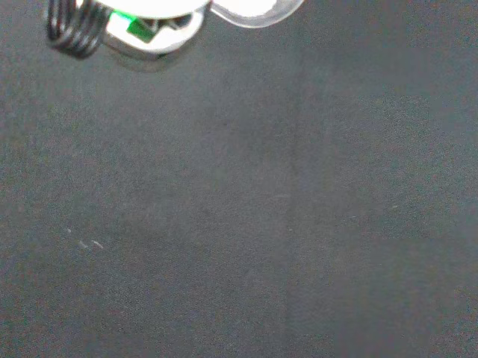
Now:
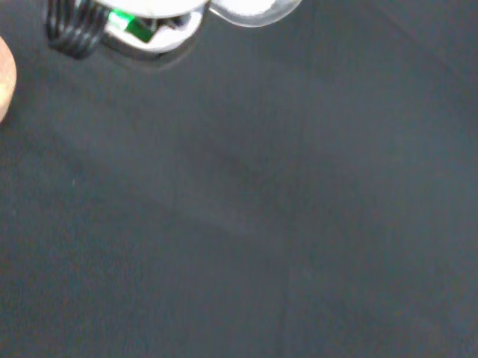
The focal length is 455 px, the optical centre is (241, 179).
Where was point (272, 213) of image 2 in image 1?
[243, 330]
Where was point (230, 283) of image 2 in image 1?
out of view
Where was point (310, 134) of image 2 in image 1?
[312, 161]
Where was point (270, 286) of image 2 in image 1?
out of view
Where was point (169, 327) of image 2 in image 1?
out of view
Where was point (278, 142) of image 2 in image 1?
[249, 189]
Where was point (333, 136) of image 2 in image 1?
[359, 154]
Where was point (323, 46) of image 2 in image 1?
[323, 18]
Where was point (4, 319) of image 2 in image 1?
out of view
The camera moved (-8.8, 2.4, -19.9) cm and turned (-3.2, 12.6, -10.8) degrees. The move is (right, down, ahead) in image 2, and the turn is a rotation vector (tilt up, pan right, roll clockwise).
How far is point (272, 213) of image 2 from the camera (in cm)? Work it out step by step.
Match in image 1: (243, 330)
Lens distortion: small
With the camera's turn undone = (243, 330) rotated by (3.2, -12.6, 10.8) degrees = (116, 295)
Shift in x = 116 - 272 = -156 px
Pixels from centre = 116 - 241 = -125 px
Depth = (focal length × move right - pixels from centre × move ahead) / shift = (455 × (-8.8) - (-125) × (-19.9)) / (-156) = (-4004 - 2487.5) / (-156) = -6491.5 / (-156) = 41.6 cm
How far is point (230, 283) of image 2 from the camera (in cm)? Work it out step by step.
Match in image 1: out of view, so can't triangulate
Depth ≈ 36.4 cm
